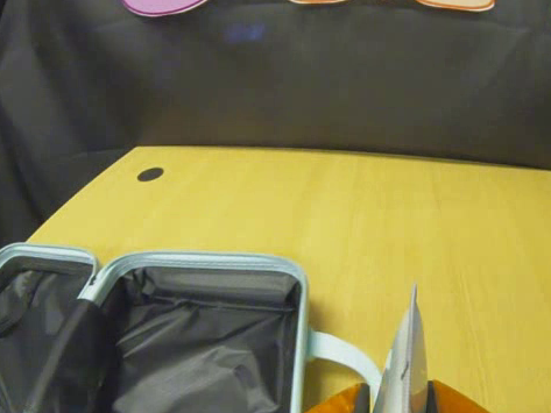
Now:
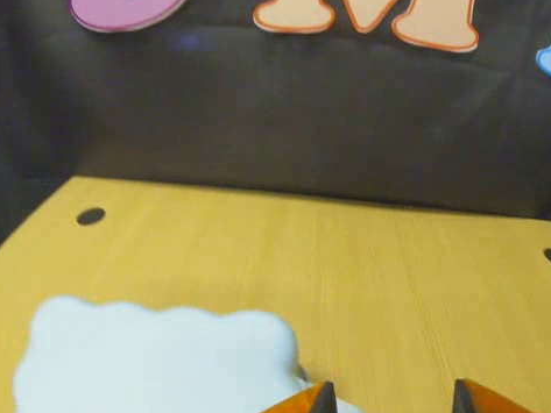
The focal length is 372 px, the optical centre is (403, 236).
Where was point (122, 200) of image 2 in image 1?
[179, 161]
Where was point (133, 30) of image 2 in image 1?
[181, 13]
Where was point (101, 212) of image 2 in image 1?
[160, 170]
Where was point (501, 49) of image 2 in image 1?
[518, 7]
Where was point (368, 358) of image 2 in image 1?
[390, 284]
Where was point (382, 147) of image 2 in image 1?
[416, 103]
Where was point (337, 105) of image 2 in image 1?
[370, 66]
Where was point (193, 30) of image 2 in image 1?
[234, 9]
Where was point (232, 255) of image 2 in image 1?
[275, 200]
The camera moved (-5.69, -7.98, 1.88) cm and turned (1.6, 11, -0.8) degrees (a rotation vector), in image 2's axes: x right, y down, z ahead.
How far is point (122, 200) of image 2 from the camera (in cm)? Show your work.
In image 1: (179, 161)
Lens distortion: too large to triangulate
Depth ≈ 50.8 cm
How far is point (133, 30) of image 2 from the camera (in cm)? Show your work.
In image 1: (181, 13)
Lens distortion: too large to triangulate
Depth ≈ 35.8 cm
